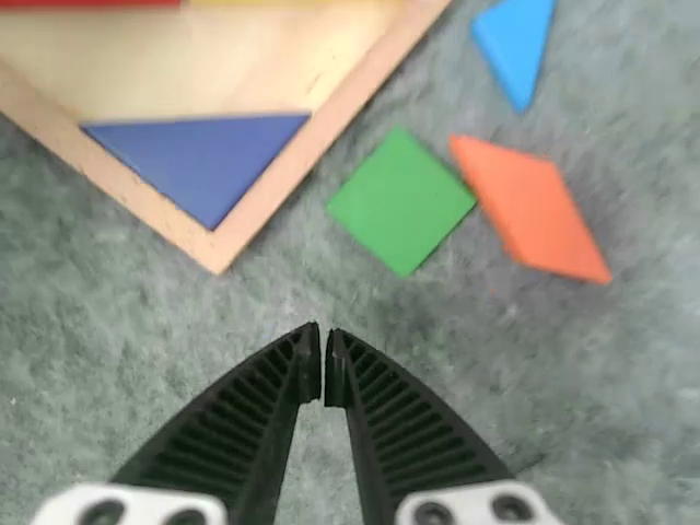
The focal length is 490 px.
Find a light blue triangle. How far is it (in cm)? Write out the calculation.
Pixel: (515, 37)
Edges: (477, 43), (541, 57)
Apparent size = sqrt((541 - 477)**2 + (57 - 43)**2) = 66 px
True size ~ 2.1 cm
Distance = focal length * true size / apparent size = 490 * 2.1 / 66 = 15.6 cm
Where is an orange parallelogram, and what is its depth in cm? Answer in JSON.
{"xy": [531, 207], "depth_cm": 16.3}
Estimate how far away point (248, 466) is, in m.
0.084
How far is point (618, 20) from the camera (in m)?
0.175
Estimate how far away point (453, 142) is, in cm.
15.9
